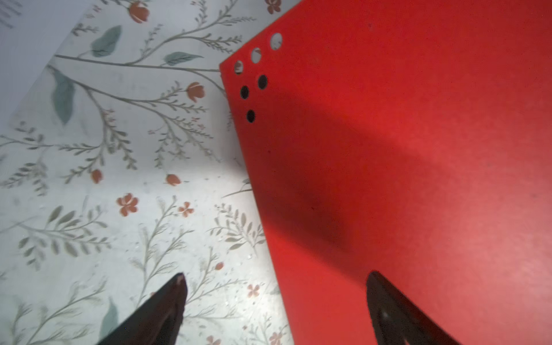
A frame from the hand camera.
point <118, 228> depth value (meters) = 0.16
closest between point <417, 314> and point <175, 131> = point <417, 314>
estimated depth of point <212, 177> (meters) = 0.17
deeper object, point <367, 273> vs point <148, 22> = point <148, 22>
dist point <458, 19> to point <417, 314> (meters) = 0.11
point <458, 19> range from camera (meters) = 0.08
